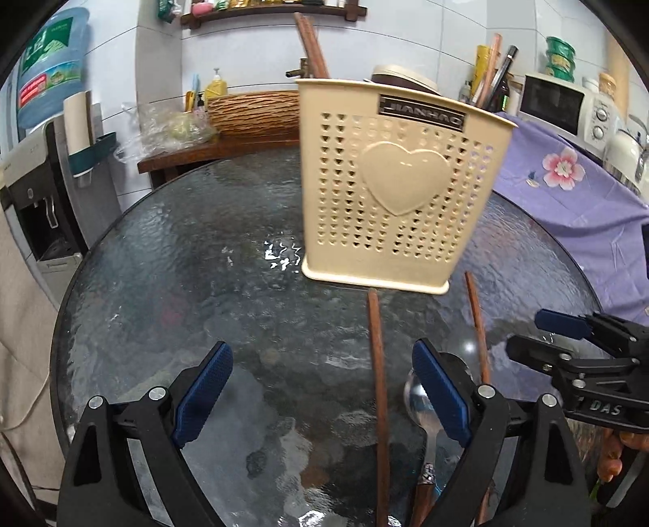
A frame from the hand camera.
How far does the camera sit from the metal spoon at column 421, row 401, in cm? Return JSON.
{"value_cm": 13.7}
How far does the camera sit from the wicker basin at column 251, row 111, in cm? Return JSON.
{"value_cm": 56.5}
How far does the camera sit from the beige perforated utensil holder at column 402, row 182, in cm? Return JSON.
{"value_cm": 14.5}
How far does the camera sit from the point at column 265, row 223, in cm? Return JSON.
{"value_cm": 28.4}
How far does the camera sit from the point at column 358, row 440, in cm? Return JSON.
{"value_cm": 12.0}
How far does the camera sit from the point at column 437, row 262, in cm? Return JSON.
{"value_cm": 18.5}
